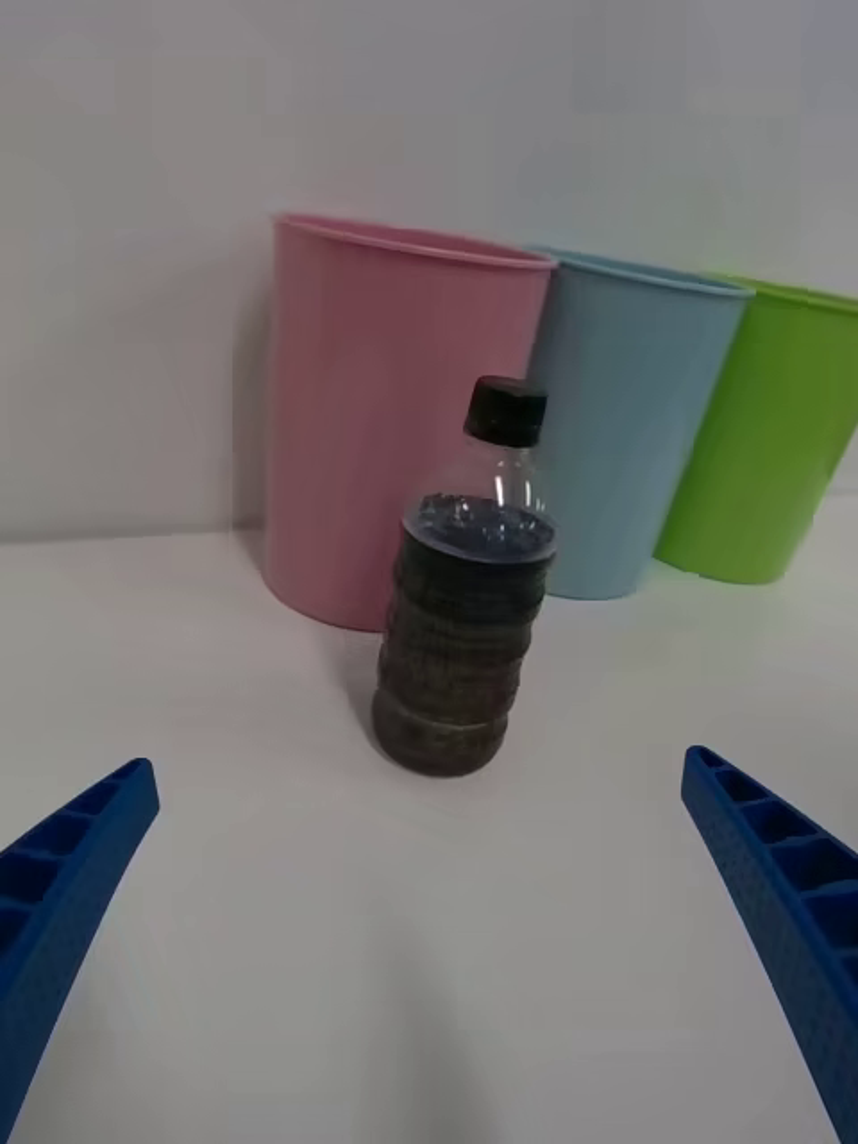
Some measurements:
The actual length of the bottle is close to 0.181 m.
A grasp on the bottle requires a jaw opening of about 0.064 m.
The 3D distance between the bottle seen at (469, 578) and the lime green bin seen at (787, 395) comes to 0.356 m.
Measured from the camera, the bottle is 0.282 m away.
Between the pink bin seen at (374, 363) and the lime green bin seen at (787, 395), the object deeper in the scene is the lime green bin.
